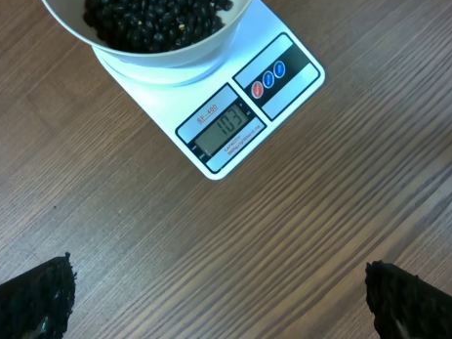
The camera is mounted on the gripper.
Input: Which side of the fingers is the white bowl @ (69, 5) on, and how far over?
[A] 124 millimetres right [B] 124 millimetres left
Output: [B]
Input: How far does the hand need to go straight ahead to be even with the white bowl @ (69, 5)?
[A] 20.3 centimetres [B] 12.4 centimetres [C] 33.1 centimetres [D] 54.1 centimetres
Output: [A]
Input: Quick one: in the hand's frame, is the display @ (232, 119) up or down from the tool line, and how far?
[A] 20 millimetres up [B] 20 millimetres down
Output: [B]
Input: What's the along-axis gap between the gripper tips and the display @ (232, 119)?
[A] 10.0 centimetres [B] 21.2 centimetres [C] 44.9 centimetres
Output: [B]
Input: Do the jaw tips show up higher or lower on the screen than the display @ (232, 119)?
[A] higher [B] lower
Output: [B]
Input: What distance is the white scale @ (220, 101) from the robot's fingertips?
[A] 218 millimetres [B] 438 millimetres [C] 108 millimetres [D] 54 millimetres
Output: [A]
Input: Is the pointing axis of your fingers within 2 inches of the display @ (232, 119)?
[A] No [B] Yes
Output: [B]
